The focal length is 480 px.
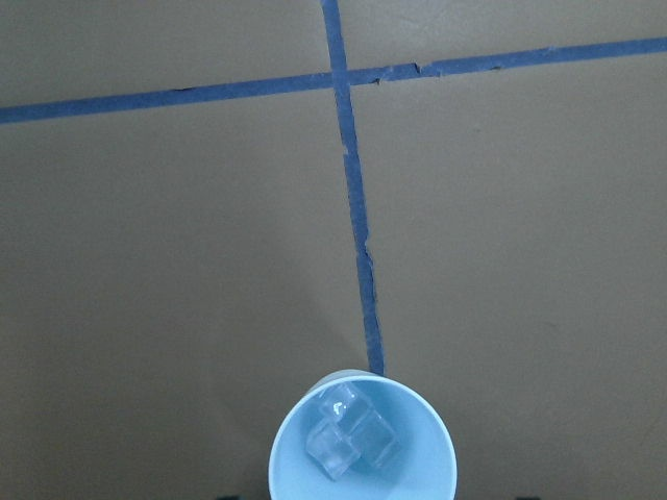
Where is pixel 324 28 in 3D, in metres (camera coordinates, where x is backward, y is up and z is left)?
(-0.298, 0.136, 0.006)

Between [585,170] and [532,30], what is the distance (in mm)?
94

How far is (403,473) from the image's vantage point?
24.9cm

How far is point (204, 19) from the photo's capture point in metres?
0.296

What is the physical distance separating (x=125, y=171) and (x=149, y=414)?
0.142 m

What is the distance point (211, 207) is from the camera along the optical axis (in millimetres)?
287

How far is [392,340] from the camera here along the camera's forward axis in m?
0.284

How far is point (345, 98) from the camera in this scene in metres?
0.295

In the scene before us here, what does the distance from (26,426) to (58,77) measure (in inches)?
8.09

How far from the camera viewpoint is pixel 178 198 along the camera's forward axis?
286mm

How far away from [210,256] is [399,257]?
11.2 centimetres

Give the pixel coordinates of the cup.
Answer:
[289,458]

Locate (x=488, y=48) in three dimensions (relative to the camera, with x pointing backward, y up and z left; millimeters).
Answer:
(-301, 125, -96)

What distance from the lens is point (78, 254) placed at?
282mm

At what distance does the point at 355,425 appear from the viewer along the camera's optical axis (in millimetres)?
267
